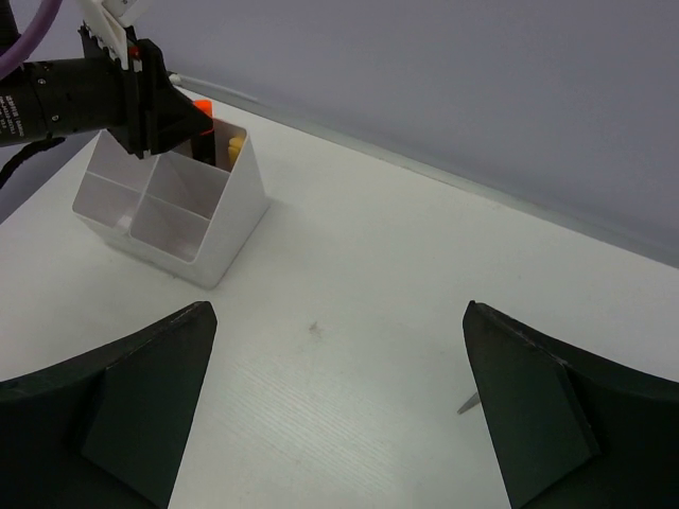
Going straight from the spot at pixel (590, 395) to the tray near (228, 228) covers 44.1 cm.
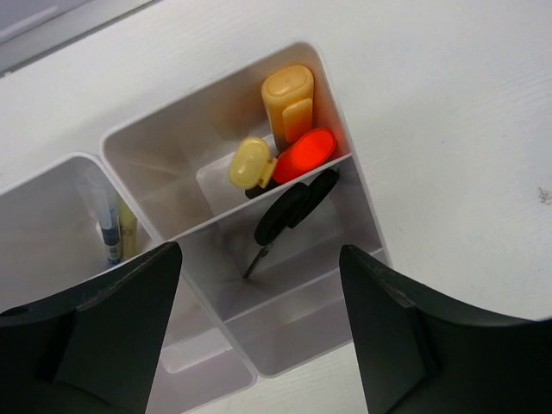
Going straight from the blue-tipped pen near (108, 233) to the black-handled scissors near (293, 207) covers 10.5 cm.
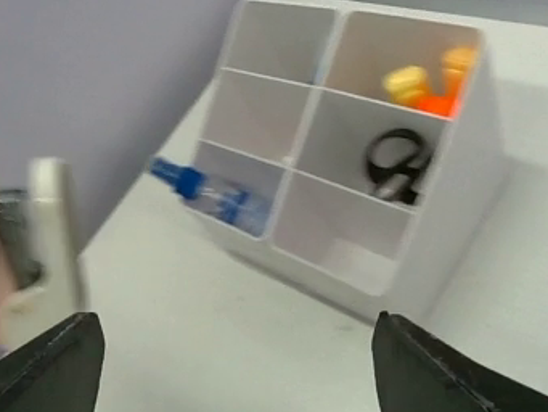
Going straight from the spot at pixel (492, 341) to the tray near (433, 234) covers 8.0 cm.
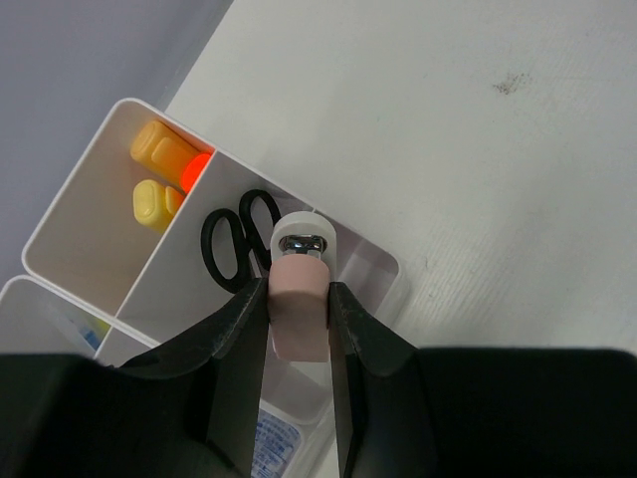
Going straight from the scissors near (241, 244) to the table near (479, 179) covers 15.9 cm.
